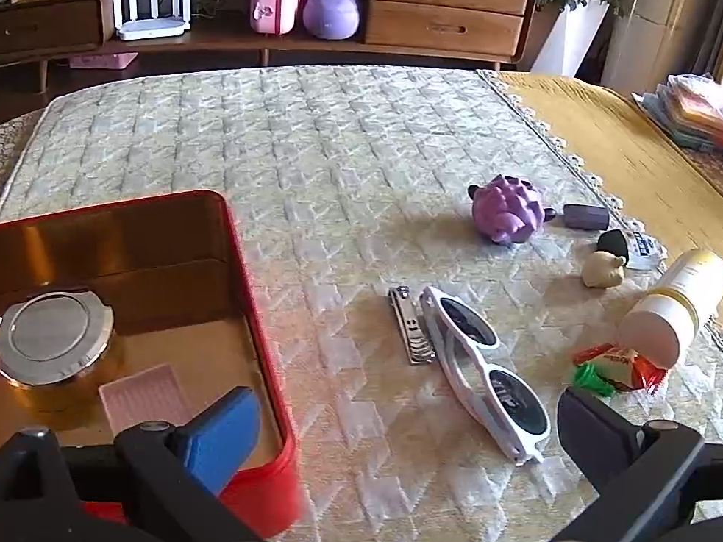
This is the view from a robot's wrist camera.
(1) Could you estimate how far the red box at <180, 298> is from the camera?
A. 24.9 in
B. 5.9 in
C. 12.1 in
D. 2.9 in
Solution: C. 12.1 in
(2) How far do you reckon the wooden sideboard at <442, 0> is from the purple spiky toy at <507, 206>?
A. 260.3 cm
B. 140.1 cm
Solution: B. 140.1 cm
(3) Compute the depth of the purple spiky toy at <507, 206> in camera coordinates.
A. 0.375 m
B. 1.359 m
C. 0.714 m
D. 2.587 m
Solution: A. 0.375 m
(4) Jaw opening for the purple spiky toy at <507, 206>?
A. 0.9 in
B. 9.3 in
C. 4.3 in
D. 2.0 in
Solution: D. 2.0 in
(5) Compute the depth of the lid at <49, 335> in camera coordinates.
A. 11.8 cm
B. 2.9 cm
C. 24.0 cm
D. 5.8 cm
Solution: C. 24.0 cm
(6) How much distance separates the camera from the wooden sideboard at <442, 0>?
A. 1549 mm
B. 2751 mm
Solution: A. 1549 mm
